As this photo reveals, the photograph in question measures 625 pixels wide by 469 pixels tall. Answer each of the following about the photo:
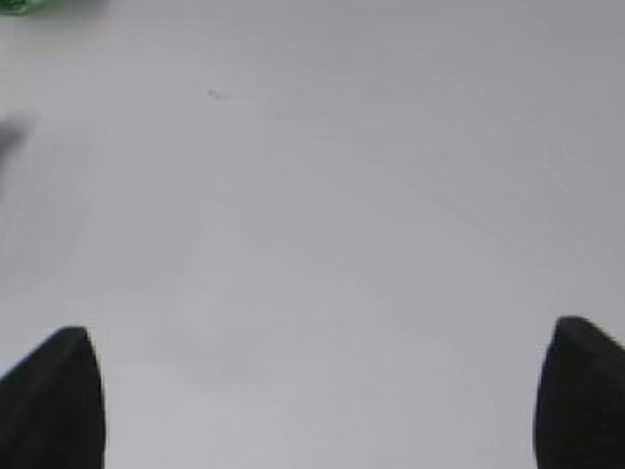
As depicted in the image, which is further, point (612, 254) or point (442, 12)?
point (442, 12)

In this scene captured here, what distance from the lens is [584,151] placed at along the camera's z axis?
430 mm

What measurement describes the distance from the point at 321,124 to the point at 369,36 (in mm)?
76

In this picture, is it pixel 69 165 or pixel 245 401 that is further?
pixel 69 165

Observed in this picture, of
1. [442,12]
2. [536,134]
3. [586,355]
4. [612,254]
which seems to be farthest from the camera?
[442,12]

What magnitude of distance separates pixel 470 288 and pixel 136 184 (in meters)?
0.177

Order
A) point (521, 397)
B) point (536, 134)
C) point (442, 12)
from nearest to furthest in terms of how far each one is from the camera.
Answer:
point (521, 397), point (536, 134), point (442, 12)

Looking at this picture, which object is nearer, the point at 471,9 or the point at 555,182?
the point at 555,182

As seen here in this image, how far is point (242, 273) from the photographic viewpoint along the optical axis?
0.395 meters

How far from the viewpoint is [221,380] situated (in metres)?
0.362

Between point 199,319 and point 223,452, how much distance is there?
64mm

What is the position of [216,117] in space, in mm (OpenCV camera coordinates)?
(-52, -64, 458)

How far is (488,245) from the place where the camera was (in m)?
0.398

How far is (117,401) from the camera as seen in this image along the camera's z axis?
359mm

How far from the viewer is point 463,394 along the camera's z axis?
0.353m

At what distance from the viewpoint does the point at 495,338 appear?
1.207ft

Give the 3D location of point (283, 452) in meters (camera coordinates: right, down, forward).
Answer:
(-0.012, 0.088, 0.342)

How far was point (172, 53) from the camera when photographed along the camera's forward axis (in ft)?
1.610

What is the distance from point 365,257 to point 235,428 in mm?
101

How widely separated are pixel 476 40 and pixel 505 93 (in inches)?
1.82

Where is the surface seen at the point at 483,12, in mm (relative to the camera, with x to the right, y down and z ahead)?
(103, -133, 501)

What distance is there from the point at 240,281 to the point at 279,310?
0.025m

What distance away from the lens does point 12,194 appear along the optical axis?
1.415ft
